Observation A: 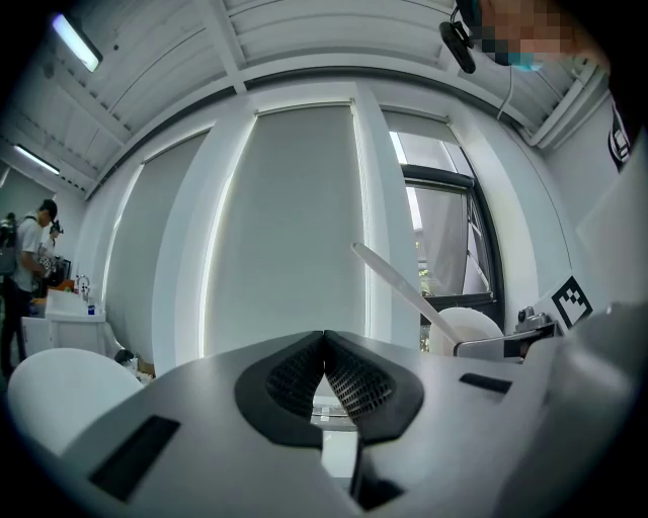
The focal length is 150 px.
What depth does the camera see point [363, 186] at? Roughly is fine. Approximately 72 cm
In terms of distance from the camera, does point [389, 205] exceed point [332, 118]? Nope
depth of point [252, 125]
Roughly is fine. Approximately 93 cm
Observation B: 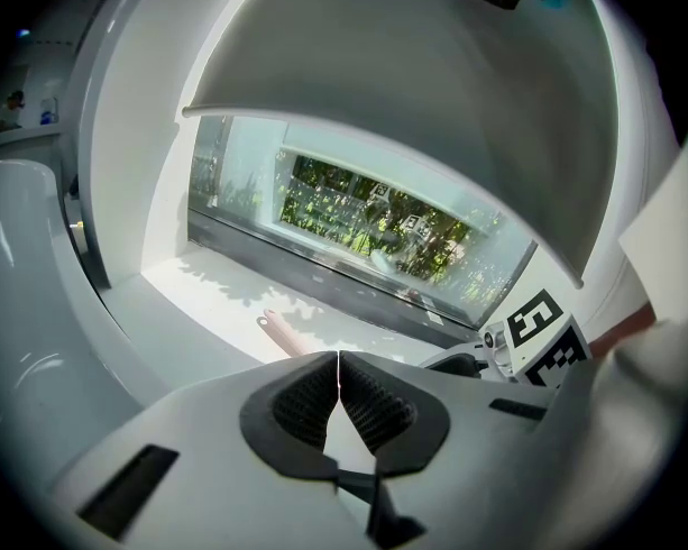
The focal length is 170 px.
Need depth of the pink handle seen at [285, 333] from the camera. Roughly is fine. Approximately 28 cm
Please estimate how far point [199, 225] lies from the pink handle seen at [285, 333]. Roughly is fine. Approximately 40 cm
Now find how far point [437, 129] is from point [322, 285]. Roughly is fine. Approximately 33 cm
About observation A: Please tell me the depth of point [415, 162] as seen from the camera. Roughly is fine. Approximately 102 cm
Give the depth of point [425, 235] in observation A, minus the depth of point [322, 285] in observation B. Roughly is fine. 68 cm
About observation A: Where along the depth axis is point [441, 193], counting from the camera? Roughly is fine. Approximately 107 cm
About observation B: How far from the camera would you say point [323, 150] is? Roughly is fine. Approximately 45 cm
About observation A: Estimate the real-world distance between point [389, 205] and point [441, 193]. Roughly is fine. Approximately 107 cm
